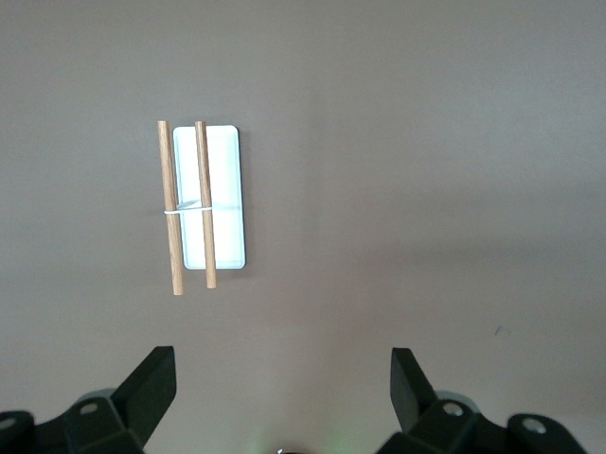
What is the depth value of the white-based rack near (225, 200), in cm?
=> 61.9 cm from the camera.
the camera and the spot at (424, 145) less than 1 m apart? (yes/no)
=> yes
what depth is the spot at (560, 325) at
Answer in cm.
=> Roughly 64.5 cm.
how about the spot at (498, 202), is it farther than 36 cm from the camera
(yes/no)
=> yes
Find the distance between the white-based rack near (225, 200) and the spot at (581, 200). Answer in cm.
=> 59.5 cm
